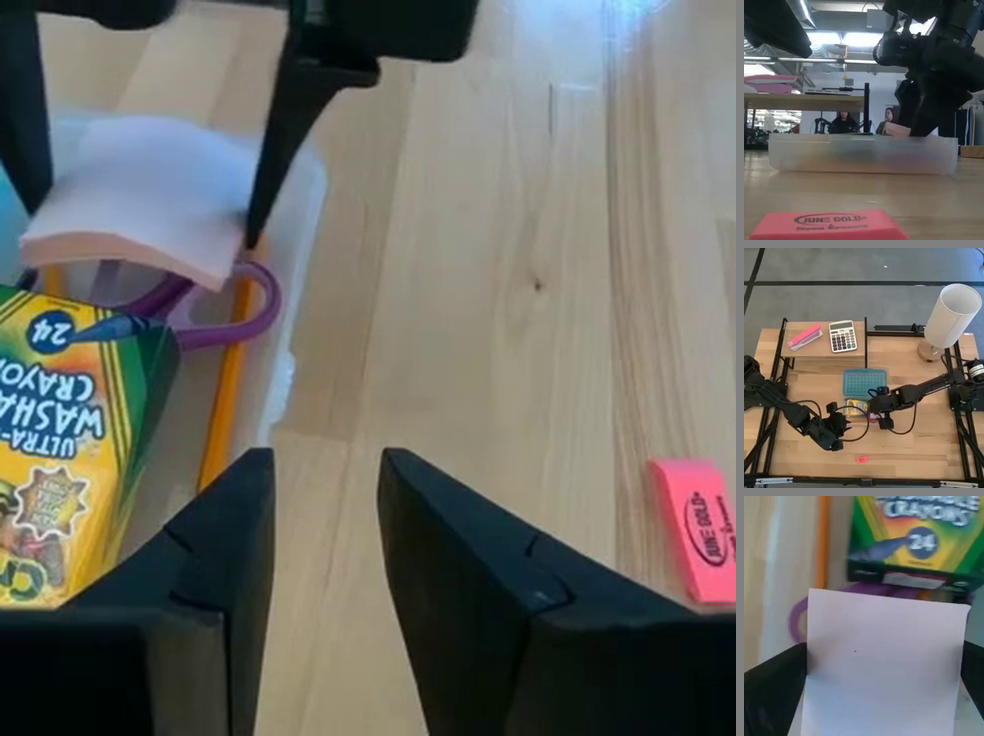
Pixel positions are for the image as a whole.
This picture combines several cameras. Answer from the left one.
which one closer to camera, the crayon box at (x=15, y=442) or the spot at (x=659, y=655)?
the spot at (x=659, y=655)
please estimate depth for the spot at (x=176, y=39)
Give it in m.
about 0.341 meters
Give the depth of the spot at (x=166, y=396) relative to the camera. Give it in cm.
about 21.9 centimeters
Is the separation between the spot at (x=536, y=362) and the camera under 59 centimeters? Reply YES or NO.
YES
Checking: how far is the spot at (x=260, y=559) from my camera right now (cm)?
about 8.5 centimeters
